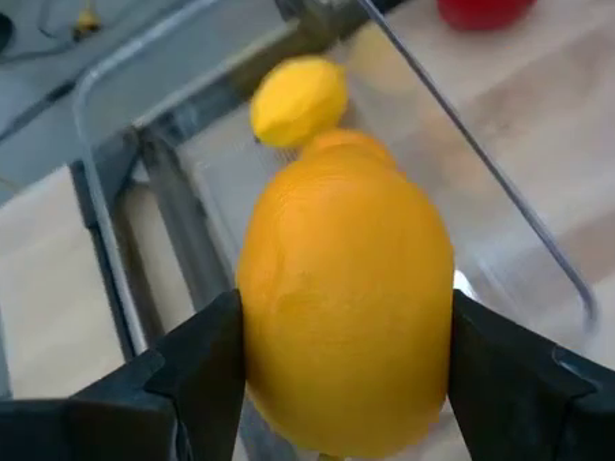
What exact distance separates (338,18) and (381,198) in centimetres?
26.3

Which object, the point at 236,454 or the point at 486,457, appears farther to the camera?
the point at 236,454

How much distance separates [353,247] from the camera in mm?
87

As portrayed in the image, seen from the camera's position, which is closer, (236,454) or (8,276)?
(236,454)

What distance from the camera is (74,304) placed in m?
0.314

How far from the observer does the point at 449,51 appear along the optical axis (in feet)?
0.972

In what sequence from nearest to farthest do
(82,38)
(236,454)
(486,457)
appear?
(486,457), (236,454), (82,38)

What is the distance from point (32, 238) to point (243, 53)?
0.224 m

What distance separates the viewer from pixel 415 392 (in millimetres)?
88

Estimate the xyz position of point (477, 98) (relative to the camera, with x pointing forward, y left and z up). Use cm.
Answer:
(28.0, -10.7, 8.3)

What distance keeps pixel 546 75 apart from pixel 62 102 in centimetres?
184.5

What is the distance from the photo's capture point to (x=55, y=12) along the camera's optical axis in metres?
1.886

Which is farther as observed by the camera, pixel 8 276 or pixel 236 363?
pixel 8 276

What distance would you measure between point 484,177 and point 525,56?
8.7 cm

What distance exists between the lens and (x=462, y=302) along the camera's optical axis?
9.6cm

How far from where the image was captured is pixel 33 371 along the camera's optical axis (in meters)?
0.312

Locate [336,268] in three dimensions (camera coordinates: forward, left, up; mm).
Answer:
(86, -6, -7)

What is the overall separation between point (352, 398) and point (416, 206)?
41mm

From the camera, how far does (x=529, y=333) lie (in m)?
0.080

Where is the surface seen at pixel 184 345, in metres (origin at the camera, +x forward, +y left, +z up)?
(0.075, 0.021, -0.020)

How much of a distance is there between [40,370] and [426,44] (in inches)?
13.97

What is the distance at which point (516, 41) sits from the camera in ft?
0.934

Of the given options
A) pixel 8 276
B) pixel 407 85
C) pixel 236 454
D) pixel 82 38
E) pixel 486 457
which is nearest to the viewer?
pixel 486 457
